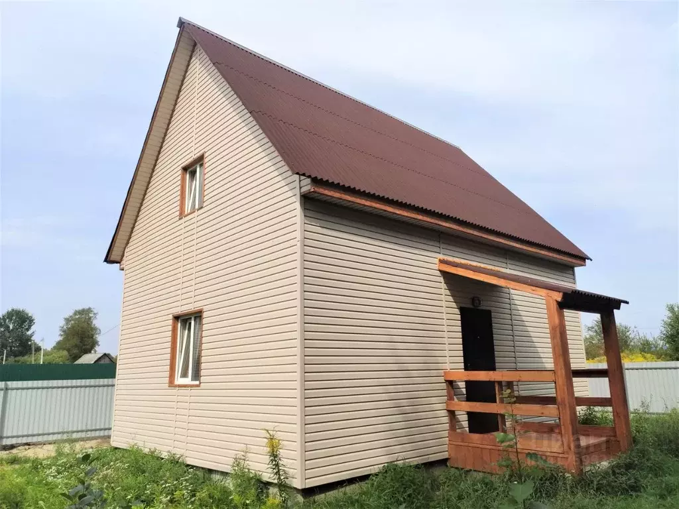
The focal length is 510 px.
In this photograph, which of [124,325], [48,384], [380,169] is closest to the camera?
[380,169]

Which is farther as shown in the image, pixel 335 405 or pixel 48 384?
pixel 48 384

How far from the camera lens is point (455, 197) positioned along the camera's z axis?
33.6 feet

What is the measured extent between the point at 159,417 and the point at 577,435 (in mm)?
7124

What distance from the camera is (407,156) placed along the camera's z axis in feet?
36.6

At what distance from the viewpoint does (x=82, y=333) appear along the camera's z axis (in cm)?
5703

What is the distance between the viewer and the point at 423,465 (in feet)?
25.2

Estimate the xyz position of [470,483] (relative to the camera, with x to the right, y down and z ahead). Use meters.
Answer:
(1.67, 2.92, 6.45)

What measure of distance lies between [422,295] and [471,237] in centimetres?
173

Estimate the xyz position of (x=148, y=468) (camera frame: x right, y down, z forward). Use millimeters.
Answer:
(-3116, 3494, 8242)

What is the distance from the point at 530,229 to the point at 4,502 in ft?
35.7

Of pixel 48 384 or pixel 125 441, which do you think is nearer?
pixel 125 441

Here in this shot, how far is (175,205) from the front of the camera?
10414mm

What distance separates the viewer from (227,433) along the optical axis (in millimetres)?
7625

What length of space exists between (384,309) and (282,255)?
1.79 metres

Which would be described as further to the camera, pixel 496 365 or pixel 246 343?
pixel 496 365

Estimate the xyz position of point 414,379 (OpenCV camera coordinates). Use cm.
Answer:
(116, 193, 782)

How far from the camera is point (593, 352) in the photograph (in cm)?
3684

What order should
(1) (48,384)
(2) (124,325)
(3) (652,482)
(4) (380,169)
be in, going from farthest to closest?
(1) (48,384) > (2) (124,325) > (4) (380,169) > (3) (652,482)

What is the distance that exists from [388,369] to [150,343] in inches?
209

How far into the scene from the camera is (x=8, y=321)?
7762 cm

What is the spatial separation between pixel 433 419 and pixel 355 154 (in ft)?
15.4

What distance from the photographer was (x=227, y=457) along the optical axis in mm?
7543
